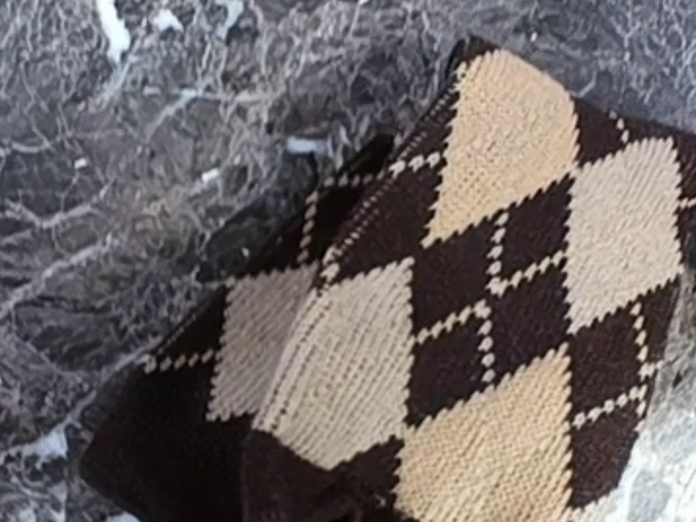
depth at the spot at pixel (687, 77): 193 mm
estimated 3D distance, the spot at pixel (323, 116) to the spot at pixel (309, 69): 13 mm
camera range to the spot at pixel (26, 141): 149 mm
real distance the spot at pixel (55, 131) to the spot at pixel (478, 65): 101 mm
the spot at pixel (323, 116) range from camera: 166 mm
the spot at pixel (364, 114) to the spot at pixel (478, 65) depth separation: 28 mm
